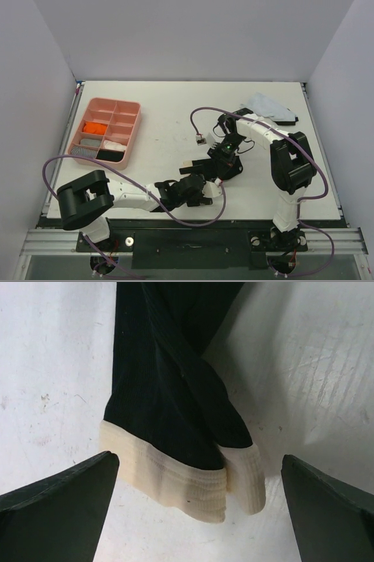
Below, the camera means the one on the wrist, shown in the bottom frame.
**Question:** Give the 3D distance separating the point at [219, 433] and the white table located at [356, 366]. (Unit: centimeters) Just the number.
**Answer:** 7.1

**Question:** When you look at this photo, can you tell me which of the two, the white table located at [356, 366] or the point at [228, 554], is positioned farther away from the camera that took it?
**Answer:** point at [228, 554]

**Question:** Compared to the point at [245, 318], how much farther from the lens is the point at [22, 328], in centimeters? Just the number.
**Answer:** 15.2

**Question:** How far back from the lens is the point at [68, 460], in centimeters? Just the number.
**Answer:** 28.4

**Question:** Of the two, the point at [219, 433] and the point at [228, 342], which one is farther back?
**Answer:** point at [228, 342]

